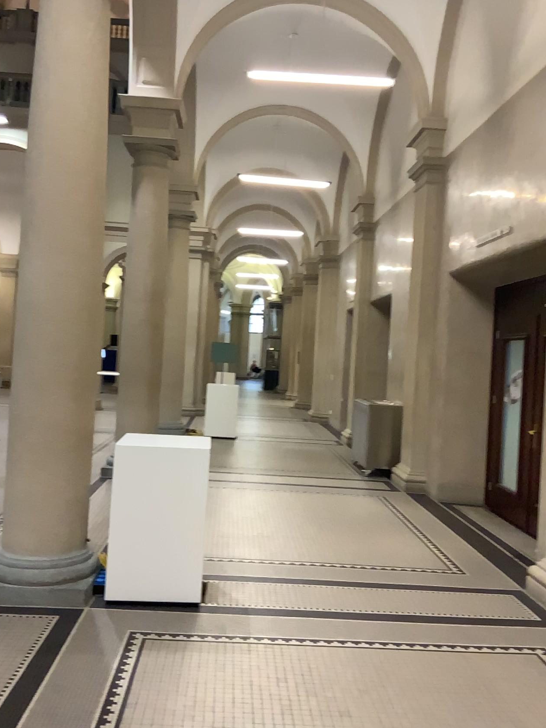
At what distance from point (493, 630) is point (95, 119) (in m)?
4.06

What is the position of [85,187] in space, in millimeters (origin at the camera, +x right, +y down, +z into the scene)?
(-1206, -1140, 4414)

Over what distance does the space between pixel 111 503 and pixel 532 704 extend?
2.59 m

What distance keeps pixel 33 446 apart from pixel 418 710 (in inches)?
104

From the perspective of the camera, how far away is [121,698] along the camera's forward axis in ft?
10.5

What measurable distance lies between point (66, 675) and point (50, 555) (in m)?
1.18

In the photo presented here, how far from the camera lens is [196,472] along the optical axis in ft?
14.4

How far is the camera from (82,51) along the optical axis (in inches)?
171

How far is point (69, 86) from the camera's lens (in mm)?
4347

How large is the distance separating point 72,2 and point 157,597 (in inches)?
149

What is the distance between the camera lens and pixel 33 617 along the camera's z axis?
407 centimetres

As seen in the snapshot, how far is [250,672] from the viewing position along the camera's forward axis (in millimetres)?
3525

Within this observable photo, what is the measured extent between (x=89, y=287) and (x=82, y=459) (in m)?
1.13

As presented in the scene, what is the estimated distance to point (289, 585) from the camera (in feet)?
15.8

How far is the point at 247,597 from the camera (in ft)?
14.9

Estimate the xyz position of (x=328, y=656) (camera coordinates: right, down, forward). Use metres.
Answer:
(0.30, 1.57, 3.77)

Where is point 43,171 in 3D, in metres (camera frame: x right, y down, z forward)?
(-1.46, -1.23, 4.36)

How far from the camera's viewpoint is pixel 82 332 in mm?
4509
